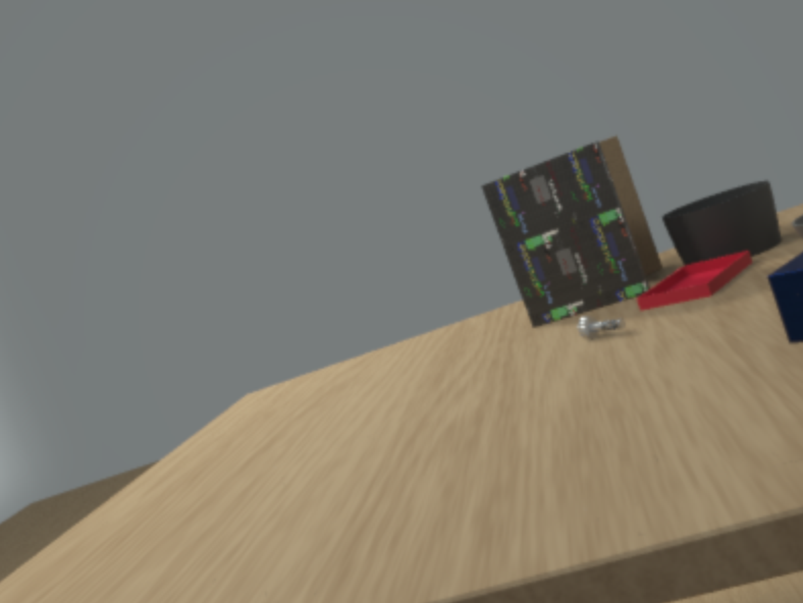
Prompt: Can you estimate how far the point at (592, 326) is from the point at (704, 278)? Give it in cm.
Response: 18.5

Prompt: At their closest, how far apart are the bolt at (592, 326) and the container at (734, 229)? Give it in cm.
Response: 21.7

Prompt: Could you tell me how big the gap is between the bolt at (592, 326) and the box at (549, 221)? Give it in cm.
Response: 14.6

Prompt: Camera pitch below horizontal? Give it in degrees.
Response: 5

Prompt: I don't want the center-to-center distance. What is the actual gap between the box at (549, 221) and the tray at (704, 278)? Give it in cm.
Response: 2.9

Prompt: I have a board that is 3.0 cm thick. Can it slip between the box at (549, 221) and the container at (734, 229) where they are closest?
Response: yep

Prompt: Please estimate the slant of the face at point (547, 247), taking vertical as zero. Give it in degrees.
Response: 0

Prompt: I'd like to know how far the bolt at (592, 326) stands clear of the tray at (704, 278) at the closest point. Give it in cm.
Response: 7.2

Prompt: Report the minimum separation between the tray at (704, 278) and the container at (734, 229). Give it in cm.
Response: 1.7

